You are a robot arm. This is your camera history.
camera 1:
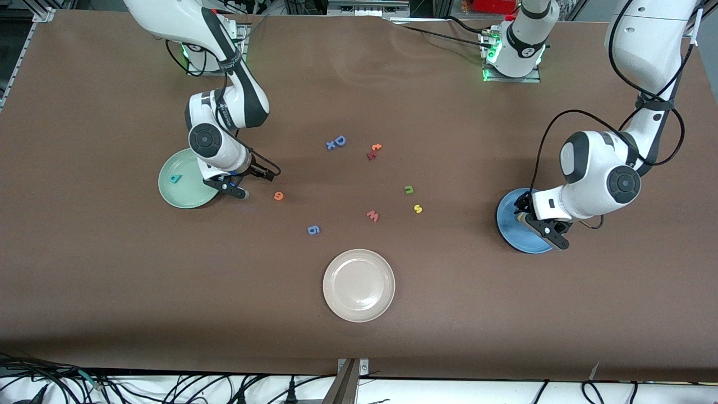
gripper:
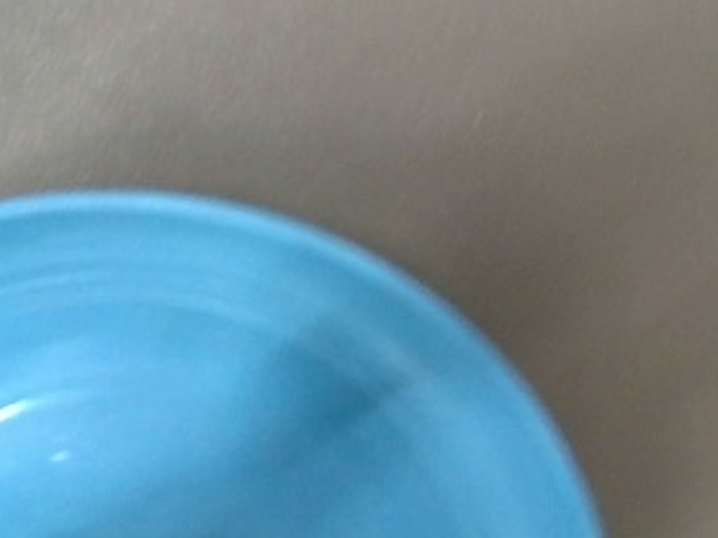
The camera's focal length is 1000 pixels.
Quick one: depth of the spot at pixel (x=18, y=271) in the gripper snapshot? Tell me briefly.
Approximately 0.182 m.
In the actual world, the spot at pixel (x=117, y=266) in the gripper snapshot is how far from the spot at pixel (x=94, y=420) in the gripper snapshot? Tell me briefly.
approx 0.032 m
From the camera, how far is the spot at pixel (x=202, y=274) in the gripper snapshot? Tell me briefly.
Close to 0.190 m.
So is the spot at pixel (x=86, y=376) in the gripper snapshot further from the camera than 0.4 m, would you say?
No.
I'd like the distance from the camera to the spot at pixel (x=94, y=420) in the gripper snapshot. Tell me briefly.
About 0.195 m.
